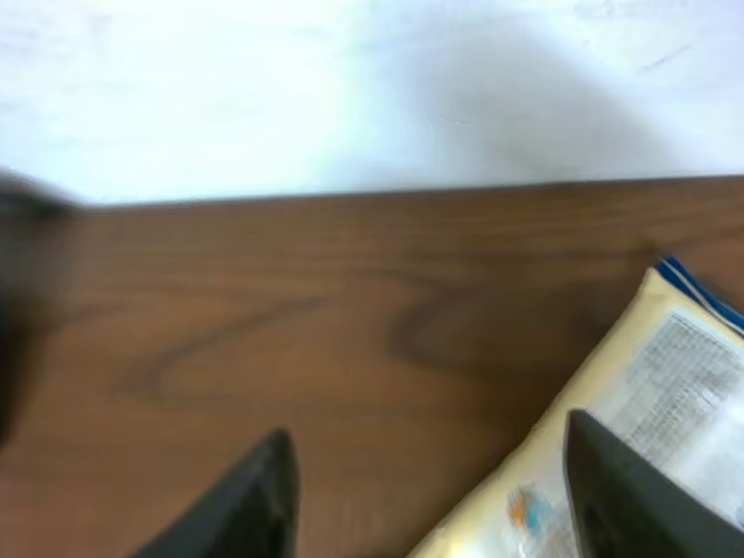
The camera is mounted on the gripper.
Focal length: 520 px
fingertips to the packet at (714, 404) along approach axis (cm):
13.2
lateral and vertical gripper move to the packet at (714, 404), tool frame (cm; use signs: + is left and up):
-14.5, -9.1
